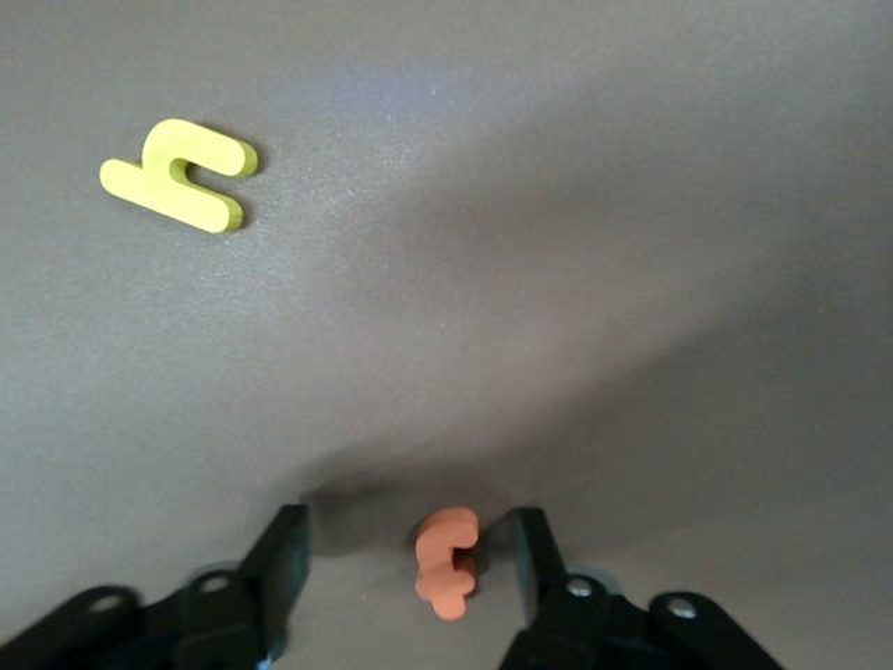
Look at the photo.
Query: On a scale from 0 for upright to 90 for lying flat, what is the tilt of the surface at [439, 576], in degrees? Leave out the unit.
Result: 89
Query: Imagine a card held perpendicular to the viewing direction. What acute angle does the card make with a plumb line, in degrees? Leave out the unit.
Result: 76
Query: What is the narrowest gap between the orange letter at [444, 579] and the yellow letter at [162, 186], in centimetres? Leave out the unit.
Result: 9
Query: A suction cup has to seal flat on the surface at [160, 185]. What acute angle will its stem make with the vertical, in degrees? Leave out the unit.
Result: 0
